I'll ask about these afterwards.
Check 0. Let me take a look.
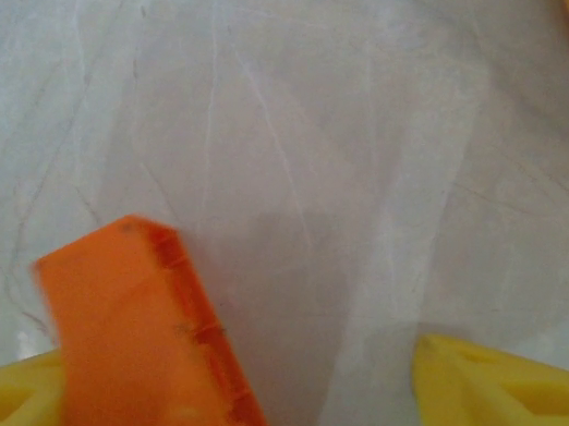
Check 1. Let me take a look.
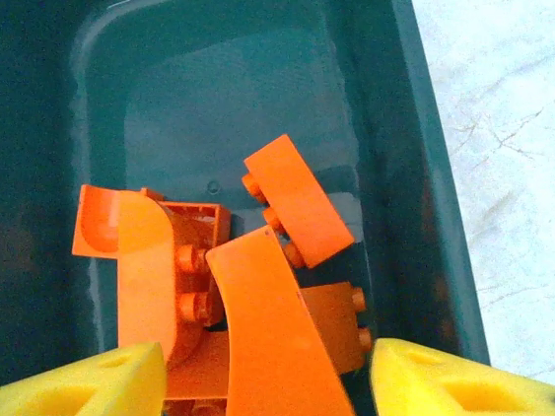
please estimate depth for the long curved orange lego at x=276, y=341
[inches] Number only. 3.7
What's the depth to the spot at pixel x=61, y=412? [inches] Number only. 2.8
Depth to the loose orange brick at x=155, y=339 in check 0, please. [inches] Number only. 2.9
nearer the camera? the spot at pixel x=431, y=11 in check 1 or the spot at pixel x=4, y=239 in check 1 spot at pixel x=4, y=239 in check 1
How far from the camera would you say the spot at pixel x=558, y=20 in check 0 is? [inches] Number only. 4.2
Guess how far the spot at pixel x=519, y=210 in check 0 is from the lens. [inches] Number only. 4.0
